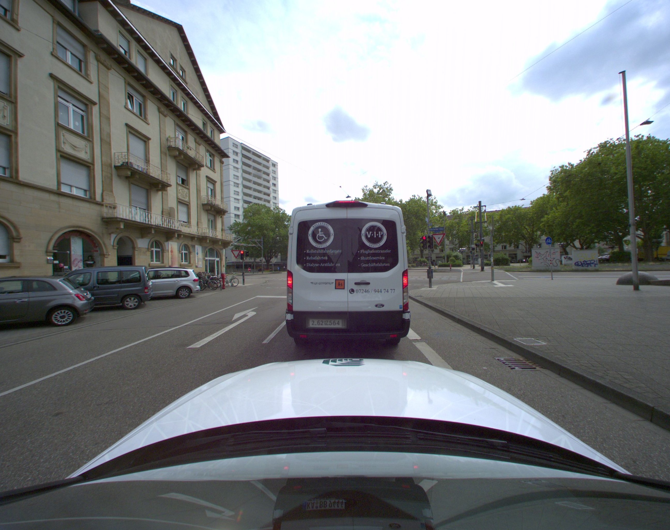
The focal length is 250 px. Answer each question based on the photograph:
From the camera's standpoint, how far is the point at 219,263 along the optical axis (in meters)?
30.2

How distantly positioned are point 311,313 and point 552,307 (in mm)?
7080

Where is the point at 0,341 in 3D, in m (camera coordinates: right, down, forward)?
(-8.38, 1.89, 6.18)

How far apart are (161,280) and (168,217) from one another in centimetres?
1103

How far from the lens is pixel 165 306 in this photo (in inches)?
446

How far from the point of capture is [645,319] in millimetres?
5228

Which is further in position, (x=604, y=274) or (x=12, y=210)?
(x=604, y=274)

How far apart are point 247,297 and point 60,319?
652cm

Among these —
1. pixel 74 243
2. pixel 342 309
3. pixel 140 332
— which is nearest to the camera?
pixel 342 309

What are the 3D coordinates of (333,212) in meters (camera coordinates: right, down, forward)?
(-0.10, -0.81, 4.04)

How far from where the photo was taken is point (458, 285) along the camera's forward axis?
52.1 feet

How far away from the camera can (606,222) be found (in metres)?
40.2

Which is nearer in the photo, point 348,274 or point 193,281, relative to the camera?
point 348,274

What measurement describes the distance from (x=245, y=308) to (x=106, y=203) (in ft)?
45.1

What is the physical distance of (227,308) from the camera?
9.78 metres

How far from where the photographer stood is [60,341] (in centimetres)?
613

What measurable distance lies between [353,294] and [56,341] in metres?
7.56

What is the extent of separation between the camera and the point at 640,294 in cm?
788

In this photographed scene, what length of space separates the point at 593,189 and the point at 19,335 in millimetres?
61860

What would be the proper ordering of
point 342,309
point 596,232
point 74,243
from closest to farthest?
point 342,309 → point 74,243 → point 596,232

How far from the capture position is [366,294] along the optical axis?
3.90 meters

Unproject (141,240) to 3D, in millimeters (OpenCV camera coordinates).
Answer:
(-14482, -1688, 18297)

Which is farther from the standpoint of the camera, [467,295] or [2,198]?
[2,198]
